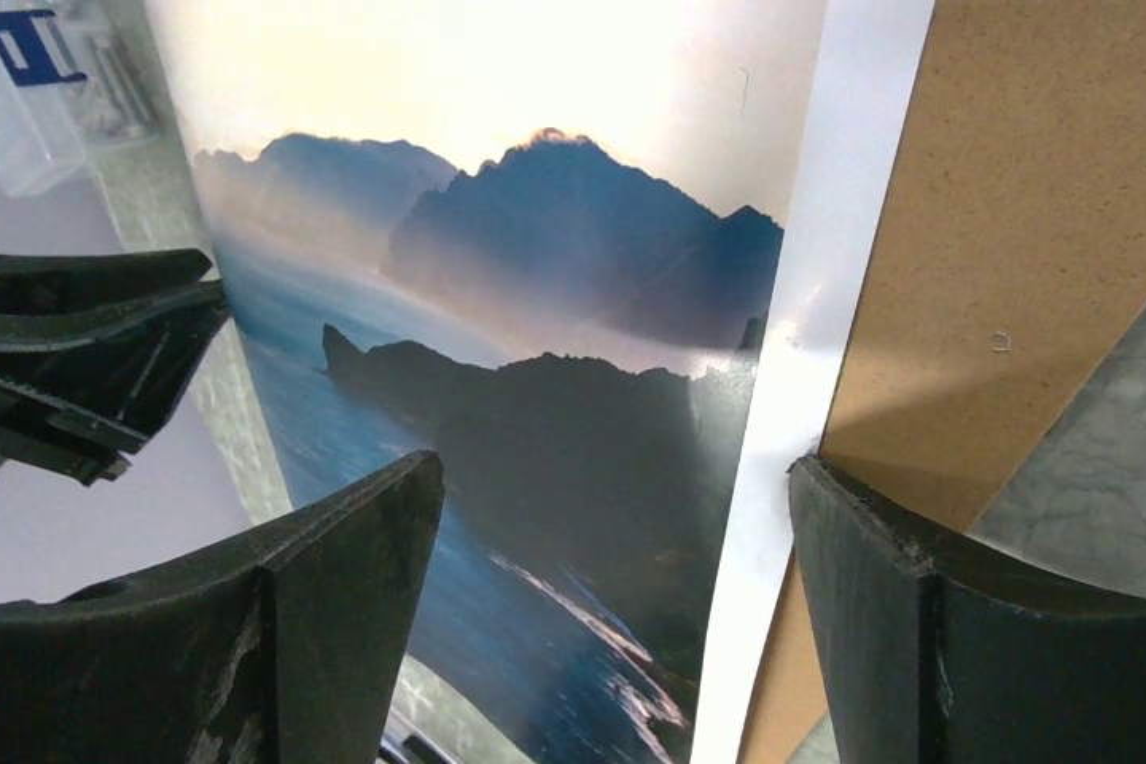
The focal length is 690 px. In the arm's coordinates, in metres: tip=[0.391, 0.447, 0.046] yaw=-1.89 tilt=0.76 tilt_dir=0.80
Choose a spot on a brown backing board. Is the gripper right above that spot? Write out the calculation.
Brown backing board: pixel (1100, 112)
Going straight down, the gripper lands at: (689, 413)
Offset right in the picture ~ 0.064 m
Offset up in the picture ~ 0.077 m
Picture right, in the arm's axes = (cos(yaw), sin(yaw)) = (cos(-1.89), sin(-1.89)) = (-0.314, -0.949)
Picture up, in the arm's axes = (-sin(yaw), cos(yaw)) = (0.949, -0.314)
Move = offset right * picture right + offset up * picture up = 0.064 * (-0.314, -0.949) + 0.077 * (0.949, -0.314) = (0.053, -0.085) m
New position = tip + move = (0.391, 0.447) + (0.053, -0.085) = (0.444, 0.362) m
Distance to move = sqrt(0.053**2 + (-0.085)**2) = 0.100 m
Lined up (within 0.02 m)? 0.100 >= 0.02, so no
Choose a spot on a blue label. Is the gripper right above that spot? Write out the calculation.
Blue label: pixel (13, 54)
Going straight down, the gripper lands at: (689, 413)
Offset right in the picture ~ -0.293 m
Offset up in the picture ~ 0.060 m
Picture right, in the arm's axes = (cos(yaw), sin(yaw)) = (cos(-1.89), sin(-1.89)) = (-0.314, -0.949)
Picture up, in the arm's axes = (-sin(yaw), cos(yaw)) = (0.949, -0.314)
Move = offset right * picture right + offset up * picture up = -0.293 * (-0.314, -0.949) + 0.060 * (0.949, -0.314) = (0.149, 0.259) m
New position = tip + move = (0.391, 0.447) + (0.149, 0.259) = (0.540, 0.706) m
Distance to move = sqrt(0.149**2 + 0.259**2) = 0.299 m
Lined up (within 0.02 m)? 0.299 >= 0.02, so no
